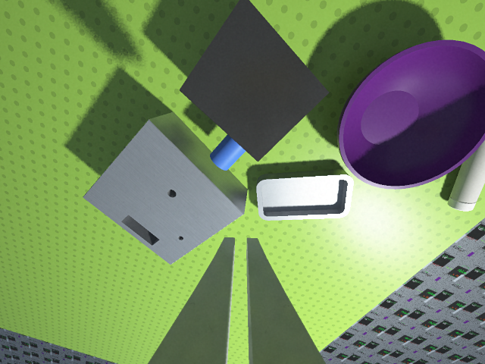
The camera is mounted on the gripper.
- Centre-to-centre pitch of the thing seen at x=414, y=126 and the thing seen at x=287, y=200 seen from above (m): 0.090 m
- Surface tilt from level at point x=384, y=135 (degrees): 0°
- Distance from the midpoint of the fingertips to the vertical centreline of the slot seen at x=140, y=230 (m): 0.105 m
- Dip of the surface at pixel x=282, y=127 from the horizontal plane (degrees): 0°
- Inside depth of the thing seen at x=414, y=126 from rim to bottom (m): 0.029 m
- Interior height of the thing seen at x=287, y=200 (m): 0.008 m
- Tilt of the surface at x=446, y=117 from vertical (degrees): 48°
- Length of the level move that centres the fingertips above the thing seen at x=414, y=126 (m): 0.114 m
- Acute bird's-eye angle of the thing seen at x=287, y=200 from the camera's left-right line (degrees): 6°
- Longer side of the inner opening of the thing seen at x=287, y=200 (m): 0.073 m
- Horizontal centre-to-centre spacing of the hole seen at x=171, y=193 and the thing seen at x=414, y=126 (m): 0.173 m
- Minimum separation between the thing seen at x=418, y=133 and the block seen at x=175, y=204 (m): 0.082 m
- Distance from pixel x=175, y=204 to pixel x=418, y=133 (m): 0.197 m
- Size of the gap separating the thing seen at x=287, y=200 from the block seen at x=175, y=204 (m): 0.009 m
